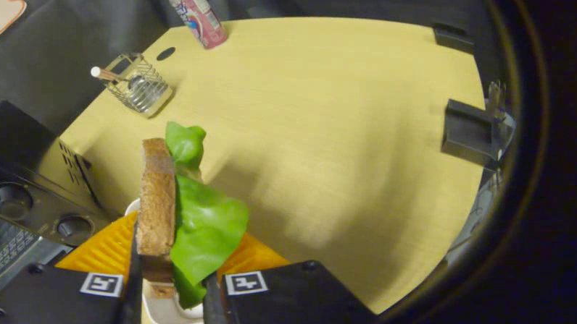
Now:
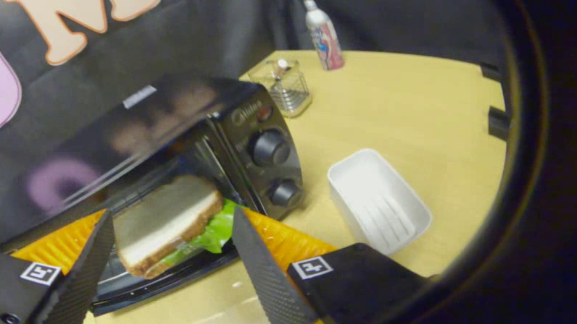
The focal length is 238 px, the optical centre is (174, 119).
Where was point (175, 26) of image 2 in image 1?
[45, 29]
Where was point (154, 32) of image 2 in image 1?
[26, 41]
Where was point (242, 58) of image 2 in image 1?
[129, 44]
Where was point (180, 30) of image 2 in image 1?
[51, 31]
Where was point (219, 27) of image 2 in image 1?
[94, 18]
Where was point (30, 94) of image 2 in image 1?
out of view
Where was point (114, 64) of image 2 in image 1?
out of view
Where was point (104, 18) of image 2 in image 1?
out of view
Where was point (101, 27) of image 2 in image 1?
out of view
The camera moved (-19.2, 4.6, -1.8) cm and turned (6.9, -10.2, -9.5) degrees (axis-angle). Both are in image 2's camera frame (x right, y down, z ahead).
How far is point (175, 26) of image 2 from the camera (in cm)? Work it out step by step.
Same point in image 1: (45, 29)
Lens distortion: too large to triangulate
Depth ≈ 59.2 cm
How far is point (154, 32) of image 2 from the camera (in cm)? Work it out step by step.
Same point in image 1: (26, 41)
Lens distortion: too large to triangulate
Depth ≈ 57.7 cm
